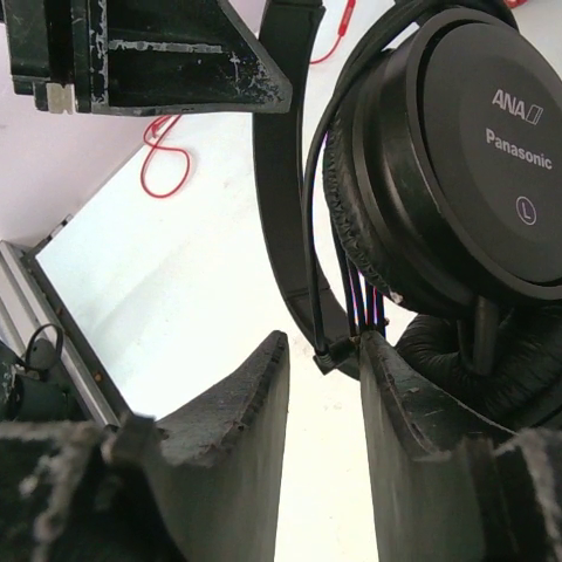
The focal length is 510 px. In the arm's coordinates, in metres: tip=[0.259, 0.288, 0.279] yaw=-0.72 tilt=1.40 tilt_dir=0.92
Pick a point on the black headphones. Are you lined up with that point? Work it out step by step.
Black headphones: at (549, 368)
Where the gripper would land if it went straight down: (463, 468)
Gap right in the picture ≈ 0.061 m
Gap up in the picture ≈ -0.010 m, ignoring height (the point only appears above the landing spot because of the viewpoint)
Picture right, in the arm's axes = (cos(yaw), sin(yaw)) = (cos(-0.72), sin(-0.72)) = (0.752, -0.659)
Picture up, in the arm's axes = (-sin(yaw), cos(yaw)) = (0.659, 0.752)
Move = gap right × picture right + gap up × picture up = 0.061 × (0.752, -0.659) + (-0.010) × (0.659, 0.752) = (0.039, -0.048) m
Target = tip + move = (0.259, 0.288) + (0.039, -0.048) = (0.298, 0.240) m
Distance to move = √(0.039² + (-0.048)²) = 0.062 m
Lined up (within 0.02 m)? 0.062 ≥ 0.02, so no
